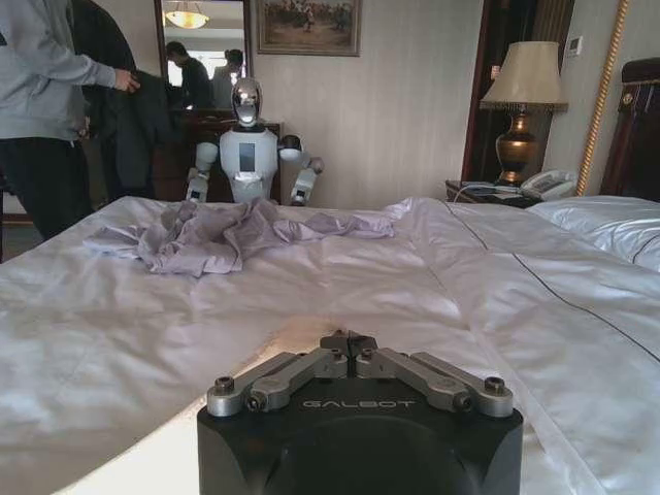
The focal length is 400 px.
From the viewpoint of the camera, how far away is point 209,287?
33.96 inches

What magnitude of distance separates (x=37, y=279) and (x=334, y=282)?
646 mm

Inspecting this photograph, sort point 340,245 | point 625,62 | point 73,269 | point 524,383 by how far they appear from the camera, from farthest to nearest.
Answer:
1. point 625,62
2. point 340,245
3. point 73,269
4. point 524,383

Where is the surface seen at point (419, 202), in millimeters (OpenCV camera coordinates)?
(348, -176, 1496)

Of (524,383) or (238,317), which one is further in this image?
(238,317)

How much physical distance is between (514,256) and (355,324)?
0.43 meters

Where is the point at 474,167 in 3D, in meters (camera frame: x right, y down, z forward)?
(1.274, -0.705, 3.430)

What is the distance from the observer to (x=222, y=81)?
125.58 inches

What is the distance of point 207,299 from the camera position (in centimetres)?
80.6

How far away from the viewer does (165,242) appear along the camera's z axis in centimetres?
102.5

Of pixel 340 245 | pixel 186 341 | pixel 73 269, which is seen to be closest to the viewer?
pixel 186 341

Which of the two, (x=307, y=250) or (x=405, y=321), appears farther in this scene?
(x=307, y=250)

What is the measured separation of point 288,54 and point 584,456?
332.5 centimetres

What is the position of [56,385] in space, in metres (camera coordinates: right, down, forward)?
(-0.364, 0.183, 0.541)

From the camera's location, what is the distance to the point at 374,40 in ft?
10.42

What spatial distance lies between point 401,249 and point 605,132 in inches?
55.95

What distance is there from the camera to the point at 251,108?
186.9 centimetres

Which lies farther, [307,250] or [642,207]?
[642,207]

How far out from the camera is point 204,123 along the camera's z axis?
9.475ft

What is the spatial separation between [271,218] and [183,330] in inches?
25.51

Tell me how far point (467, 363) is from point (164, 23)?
11.064 ft

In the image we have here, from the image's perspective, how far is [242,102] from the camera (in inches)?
73.06

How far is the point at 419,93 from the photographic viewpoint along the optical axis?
3.32 m
